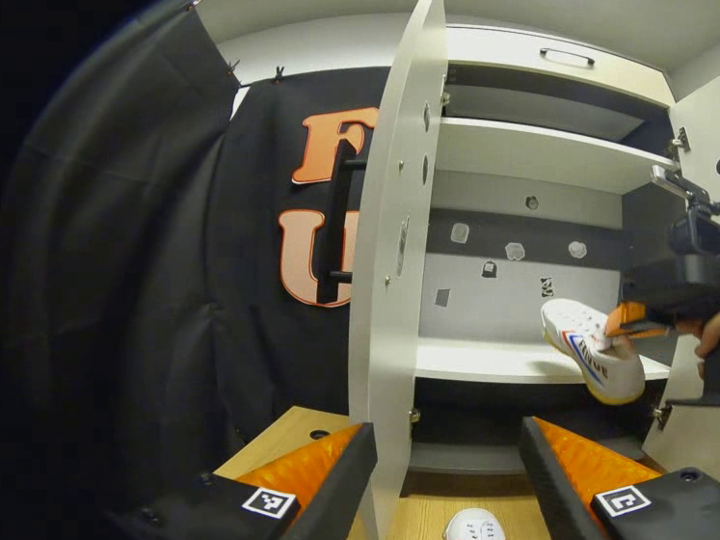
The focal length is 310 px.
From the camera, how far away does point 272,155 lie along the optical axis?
1003 millimetres

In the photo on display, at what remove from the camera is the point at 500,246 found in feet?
2.281

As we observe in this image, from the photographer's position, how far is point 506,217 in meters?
0.695

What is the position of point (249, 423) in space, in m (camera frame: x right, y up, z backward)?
(-0.467, -0.632, -0.993)

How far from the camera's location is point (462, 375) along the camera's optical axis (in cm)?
43.2

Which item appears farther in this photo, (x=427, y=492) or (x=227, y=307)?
(x=227, y=307)

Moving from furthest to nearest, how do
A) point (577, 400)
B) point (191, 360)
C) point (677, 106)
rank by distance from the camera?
point (191, 360) > point (577, 400) > point (677, 106)

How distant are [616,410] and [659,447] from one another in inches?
9.07

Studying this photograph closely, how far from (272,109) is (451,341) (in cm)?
111.9

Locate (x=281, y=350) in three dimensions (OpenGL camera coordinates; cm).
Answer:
(-27.9, -30.1, -100.5)

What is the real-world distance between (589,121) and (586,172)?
169mm

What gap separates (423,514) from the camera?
0.377m

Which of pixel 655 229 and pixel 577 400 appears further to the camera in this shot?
pixel 577 400

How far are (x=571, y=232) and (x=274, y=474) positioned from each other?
817mm

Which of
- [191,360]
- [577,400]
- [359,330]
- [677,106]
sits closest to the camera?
[359,330]

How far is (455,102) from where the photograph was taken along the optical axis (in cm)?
60.9

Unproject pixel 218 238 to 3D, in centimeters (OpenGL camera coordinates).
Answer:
(-49.2, 12.1, -97.4)

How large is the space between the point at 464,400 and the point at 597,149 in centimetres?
70.4

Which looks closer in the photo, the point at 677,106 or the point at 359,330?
the point at 359,330

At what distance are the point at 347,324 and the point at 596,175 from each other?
32.44 inches

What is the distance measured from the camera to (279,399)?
3.350 ft

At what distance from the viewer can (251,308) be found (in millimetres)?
1031

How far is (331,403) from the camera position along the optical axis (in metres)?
0.974
